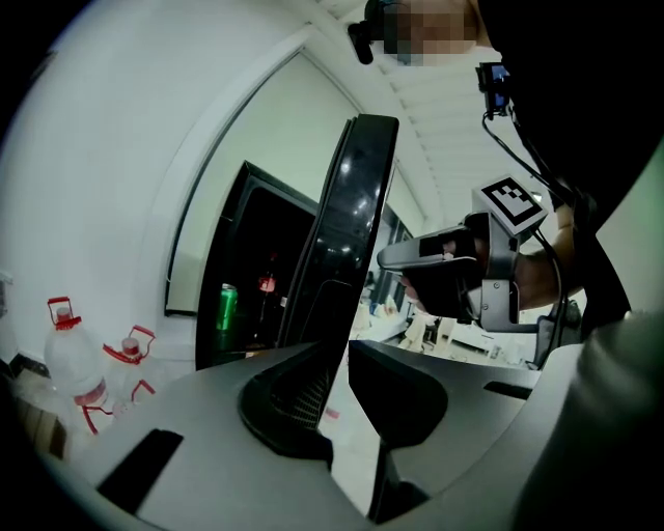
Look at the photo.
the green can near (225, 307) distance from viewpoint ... 37 centimeters
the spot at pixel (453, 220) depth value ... 330 centimeters
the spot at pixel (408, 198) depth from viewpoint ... 236 centimeters
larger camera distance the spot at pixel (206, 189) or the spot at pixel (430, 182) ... the spot at pixel (430, 182)
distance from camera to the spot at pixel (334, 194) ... 11 centimeters
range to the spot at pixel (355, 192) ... 12 centimeters
